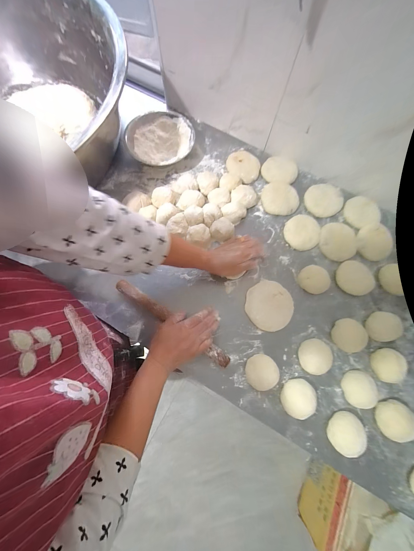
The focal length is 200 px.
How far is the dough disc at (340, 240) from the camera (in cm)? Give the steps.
Edge pixels: (338, 222), (338, 262)
Physical size ≈ 9.9 cm
Size in the image = 262 - 222 = 40 px
Depth = focal length · physical size / size in the image = 200 · 9.9 / 40 = 49.5 cm
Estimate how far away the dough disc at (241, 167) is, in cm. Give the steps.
Edge pixels: (228, 155), (258, 177)
Physical size ≈ 9.9 cm
Size in the image = √((258 - 228)² + (177 - 155)²) = 37 px
Depth = focal length · physical size / size in the image = 200 · 9.9 / 37 = 53.5 cm
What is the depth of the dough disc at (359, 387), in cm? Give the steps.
Edge pixels: (360, 370), (360, 409)
Physical size ≈ 7.8 cm
Size in the image = 409 - 370 = 39 px
Depth = focal length · physical size / size in the image = 200 · 7.8 / 39 = 40.0 cm
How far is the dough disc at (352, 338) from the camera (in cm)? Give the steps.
Edge pixels: (330, 335), (368, 335)
Physical size ≈ 8.2 cm
Size in the image = 368 - 330 = 38 px
Depth = focal length · physical size / size in the image = 200 · 8.2 / 38 = 43.2 cm
